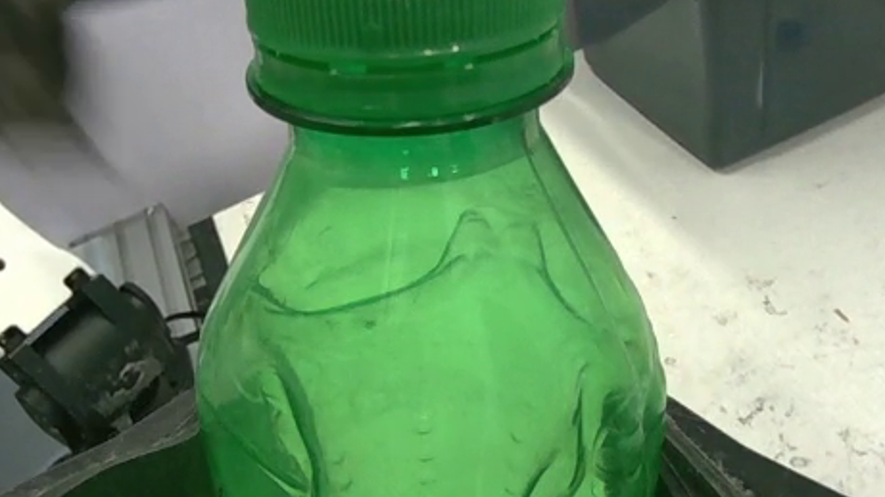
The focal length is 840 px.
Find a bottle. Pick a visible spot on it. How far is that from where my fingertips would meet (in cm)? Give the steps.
Where the fingertips would meet: at (432, 396), depth ≈ 14.9 cm
Bottle: at (434, 373), depth ≈ 7.9 cm
Ahead = object depth − fingertip depth = 7.9 − 14.9 = -7.0 cm
Right of the fingertips ≈ 0.2 cm
Down from the fingertips ≈ -1.1 cm
Distance = √(ahead² + right² + down²) = √((-7.0)² + 0.2² + (-1.1)²) = 7.1 cm
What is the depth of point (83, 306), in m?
0.461
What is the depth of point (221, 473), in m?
0.098
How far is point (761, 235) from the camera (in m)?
0.579
